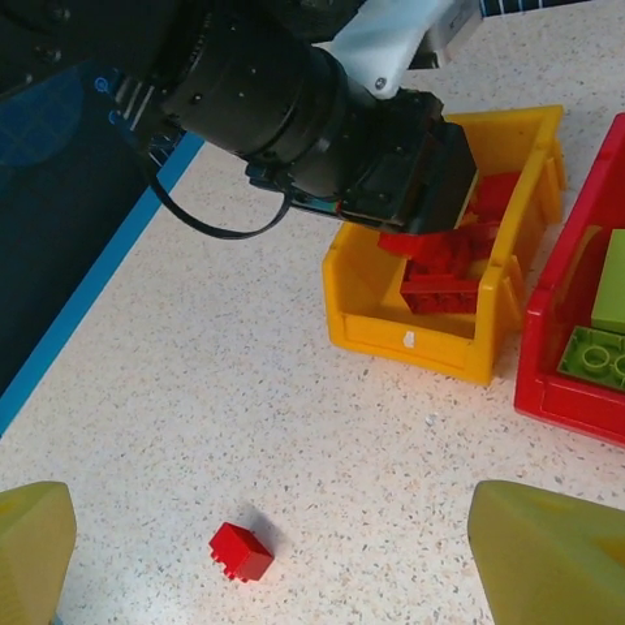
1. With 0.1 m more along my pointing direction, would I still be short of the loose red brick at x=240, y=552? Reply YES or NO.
YES
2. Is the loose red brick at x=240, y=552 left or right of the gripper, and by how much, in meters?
That's 0.017 m left.
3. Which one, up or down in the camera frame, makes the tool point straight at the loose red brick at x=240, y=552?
Should be down.
